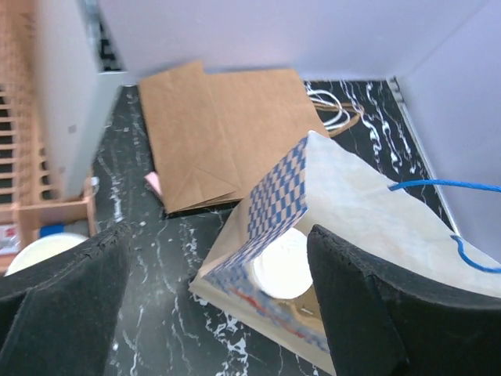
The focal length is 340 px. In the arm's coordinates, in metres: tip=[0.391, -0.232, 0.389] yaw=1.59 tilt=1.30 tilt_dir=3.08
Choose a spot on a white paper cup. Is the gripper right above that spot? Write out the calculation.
White paper cup: at (46, 244)
Where the gripper would land: (149, 305)
Gap right in the picture ~ -0.109 m
Gap up in the picture ~ 0.035 m
Picture right, in the arm's axes = (cos(yaw), sin(yaw)) = (cos(1.59), sin(1.59)) = (-0.019, 1.000)
Picture up, in the arm's axes = (-sin(yaw), cos(yaw)) = (-1.000, -0.019)
Move = gap right * picture right + gap up * picture up = -0.109 * (-0.019, 1.000) + 0.035 * (-1.000, -0.019) = (-0.033, -0.110) m
Target = tip + move = (0.391, -0.232) + (-0.033, -0.110) = (0.358, -0.342) m
Length of the move = sqrt((-0.033)**2 + (-0.110)**2) = 0.115 m
Lined up (within 0.02 m)? 0.115 >= 0.02, so no
